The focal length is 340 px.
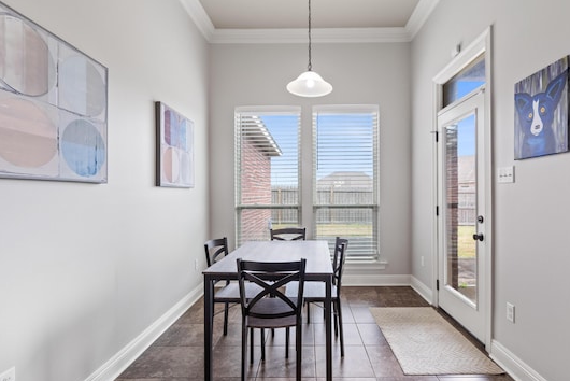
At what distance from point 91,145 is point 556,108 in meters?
2.69

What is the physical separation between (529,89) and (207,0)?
11.0ft

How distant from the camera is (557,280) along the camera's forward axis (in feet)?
5.86

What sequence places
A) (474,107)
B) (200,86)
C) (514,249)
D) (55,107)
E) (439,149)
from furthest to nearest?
(200,86)
(439,149)
(474,107)
(514,249)
(55,107)

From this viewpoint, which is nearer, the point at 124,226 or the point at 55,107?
the point at 55,107

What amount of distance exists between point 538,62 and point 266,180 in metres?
3.25

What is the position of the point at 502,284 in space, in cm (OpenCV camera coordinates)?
(157, 68, 231)

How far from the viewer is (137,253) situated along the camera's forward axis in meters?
2.68

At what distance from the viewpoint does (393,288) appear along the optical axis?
13.9ft

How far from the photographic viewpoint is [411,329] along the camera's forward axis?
296 centimetres

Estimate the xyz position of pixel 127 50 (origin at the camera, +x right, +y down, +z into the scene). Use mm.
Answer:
(-1160, -1040, 2589)

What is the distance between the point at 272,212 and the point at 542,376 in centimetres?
326

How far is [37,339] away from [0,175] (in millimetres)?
820

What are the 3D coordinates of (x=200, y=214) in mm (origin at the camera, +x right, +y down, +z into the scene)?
(-1021, 297, 4192)

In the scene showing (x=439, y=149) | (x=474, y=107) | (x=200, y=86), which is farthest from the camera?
(x=200, y=86)

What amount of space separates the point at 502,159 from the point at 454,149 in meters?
0.88

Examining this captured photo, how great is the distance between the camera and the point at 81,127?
2017 mm

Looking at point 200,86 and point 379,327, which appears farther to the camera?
point 200,86

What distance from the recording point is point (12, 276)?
5.24ft

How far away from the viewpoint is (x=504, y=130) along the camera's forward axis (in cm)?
229

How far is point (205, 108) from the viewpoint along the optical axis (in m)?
4.41

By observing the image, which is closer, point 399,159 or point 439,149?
point 439,149

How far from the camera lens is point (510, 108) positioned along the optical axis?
2219 mm
